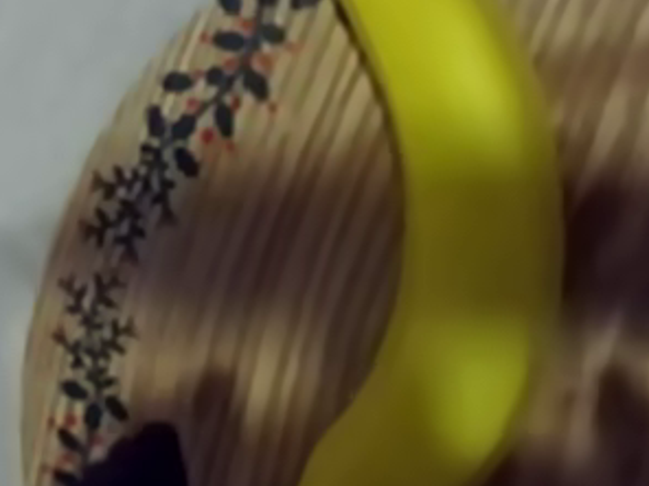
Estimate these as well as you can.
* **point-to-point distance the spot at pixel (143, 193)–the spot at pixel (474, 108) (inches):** 3.4
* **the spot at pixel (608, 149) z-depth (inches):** 7.6
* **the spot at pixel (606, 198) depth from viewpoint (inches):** 7.6
